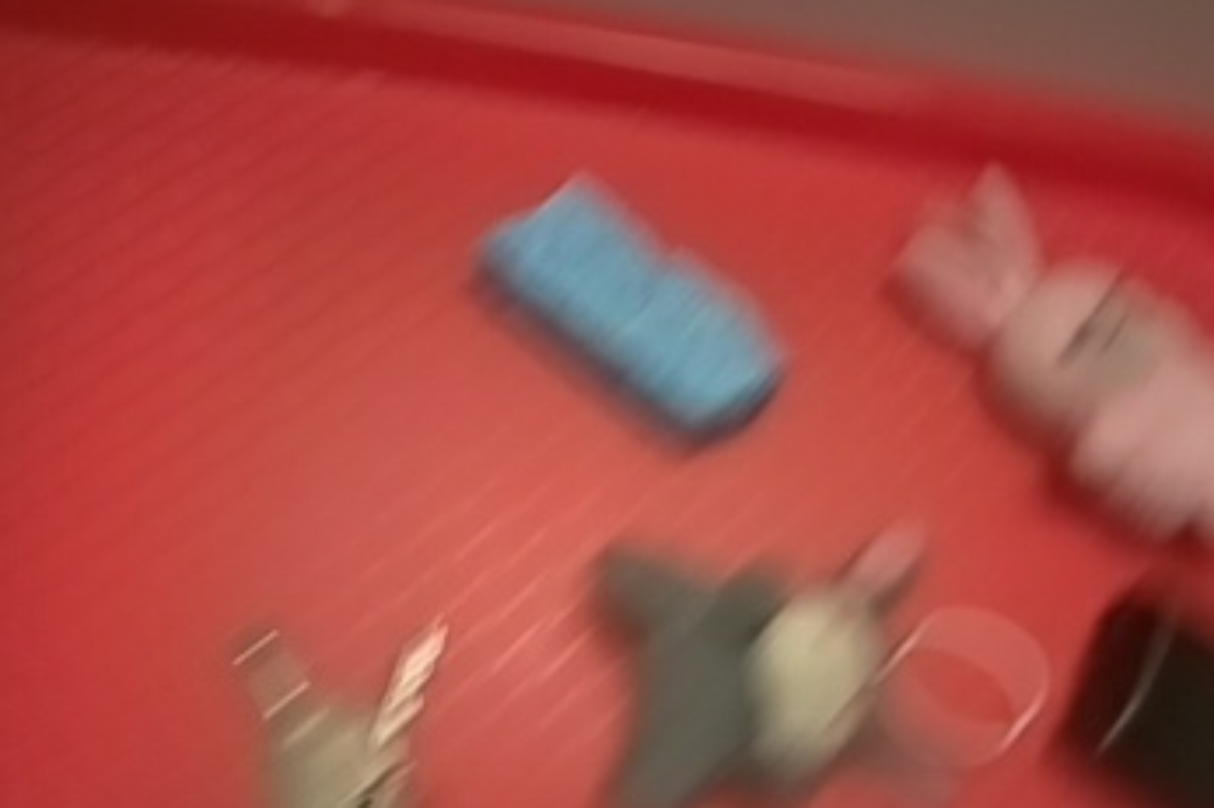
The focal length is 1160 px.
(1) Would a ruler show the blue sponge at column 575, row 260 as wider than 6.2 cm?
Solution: No.
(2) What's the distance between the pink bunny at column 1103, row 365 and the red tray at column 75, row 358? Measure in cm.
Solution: Roughly 23.9 cm.
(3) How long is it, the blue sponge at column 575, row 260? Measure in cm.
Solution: Roughly 7.1 cm.
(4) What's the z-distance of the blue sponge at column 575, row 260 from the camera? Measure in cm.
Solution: Roughly 26.5 cm.
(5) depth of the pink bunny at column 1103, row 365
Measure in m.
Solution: Roughly 0.264 m.
